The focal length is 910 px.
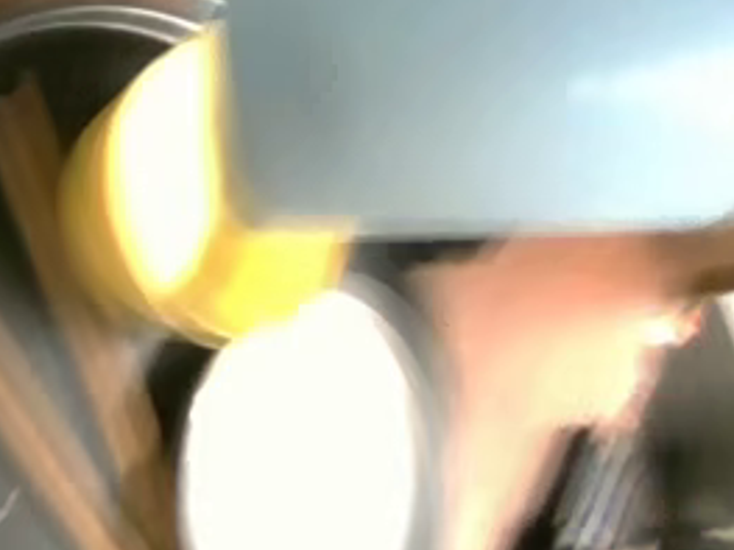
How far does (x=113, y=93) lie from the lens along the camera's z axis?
0.372m

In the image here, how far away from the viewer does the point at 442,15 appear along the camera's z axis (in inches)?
5.95

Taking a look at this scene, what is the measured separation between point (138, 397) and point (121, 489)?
0.037 metres

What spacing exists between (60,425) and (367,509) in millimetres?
190

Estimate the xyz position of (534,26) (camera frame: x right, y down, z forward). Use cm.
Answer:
(2.6, -4.0, 15.1)

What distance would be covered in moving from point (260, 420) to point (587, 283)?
0.413 m

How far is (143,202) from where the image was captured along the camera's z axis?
344mm

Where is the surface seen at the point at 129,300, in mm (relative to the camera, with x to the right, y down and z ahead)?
(-93, 10, 344)

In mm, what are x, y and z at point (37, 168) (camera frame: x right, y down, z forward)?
(-127, -41, 334)

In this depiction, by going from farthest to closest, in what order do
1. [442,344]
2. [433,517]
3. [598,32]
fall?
[442,344], [433,517], [598,32]

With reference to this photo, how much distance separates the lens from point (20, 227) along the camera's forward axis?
324 millimetres

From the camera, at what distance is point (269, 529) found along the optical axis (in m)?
0.405

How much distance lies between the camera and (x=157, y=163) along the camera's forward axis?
36.9cm

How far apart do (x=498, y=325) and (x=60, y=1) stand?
14.60 inches

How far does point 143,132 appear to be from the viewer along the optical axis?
340mm

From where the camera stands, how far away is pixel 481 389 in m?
0.588

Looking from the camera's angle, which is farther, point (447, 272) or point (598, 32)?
point (447, 272)

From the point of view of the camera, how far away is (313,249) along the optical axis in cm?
38.6

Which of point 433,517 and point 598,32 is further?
point 433,517

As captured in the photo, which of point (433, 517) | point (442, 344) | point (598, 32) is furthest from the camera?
point (442, 344)

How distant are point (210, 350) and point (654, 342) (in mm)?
565

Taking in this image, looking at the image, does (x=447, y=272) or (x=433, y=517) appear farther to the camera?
(x=447, y=272)

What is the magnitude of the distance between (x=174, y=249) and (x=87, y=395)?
0.074m
